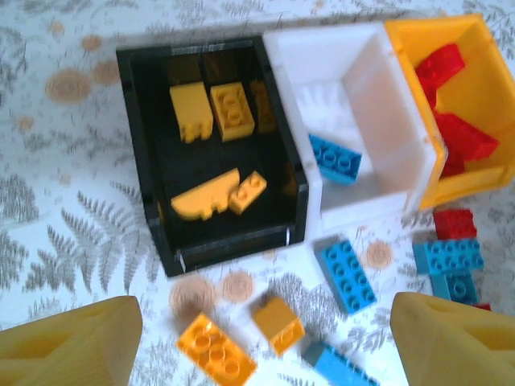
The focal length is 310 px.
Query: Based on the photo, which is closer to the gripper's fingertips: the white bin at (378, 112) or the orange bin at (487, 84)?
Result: the white bin
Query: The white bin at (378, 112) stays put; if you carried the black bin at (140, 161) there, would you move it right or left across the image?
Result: right
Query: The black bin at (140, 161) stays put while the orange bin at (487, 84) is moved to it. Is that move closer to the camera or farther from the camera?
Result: closer
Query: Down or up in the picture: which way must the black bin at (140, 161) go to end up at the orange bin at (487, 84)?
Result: up
